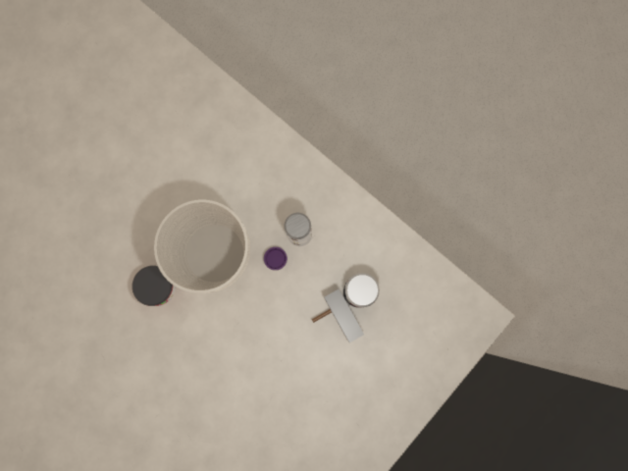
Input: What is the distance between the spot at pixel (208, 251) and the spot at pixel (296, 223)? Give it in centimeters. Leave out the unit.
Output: 23.7
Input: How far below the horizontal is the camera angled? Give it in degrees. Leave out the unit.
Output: 83
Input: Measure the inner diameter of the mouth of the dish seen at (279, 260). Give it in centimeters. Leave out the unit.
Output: 4.3
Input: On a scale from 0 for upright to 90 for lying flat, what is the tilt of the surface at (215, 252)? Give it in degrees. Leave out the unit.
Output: 90
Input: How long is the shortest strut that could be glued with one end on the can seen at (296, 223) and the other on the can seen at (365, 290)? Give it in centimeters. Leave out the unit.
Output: 11.6
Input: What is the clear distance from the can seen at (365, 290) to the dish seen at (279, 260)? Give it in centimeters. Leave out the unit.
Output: 13.1
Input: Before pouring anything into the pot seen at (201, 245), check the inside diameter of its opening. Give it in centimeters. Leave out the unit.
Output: 16.8
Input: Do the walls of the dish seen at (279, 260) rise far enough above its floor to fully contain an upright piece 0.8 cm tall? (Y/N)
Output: Y.
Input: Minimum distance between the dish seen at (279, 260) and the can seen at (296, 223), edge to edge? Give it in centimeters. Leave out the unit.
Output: 2.2
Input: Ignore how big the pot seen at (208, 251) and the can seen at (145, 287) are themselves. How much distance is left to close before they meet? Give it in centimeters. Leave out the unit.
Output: 2.6
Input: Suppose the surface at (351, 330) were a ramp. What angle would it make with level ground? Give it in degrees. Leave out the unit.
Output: 0
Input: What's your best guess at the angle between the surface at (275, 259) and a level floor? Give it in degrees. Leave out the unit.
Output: 0
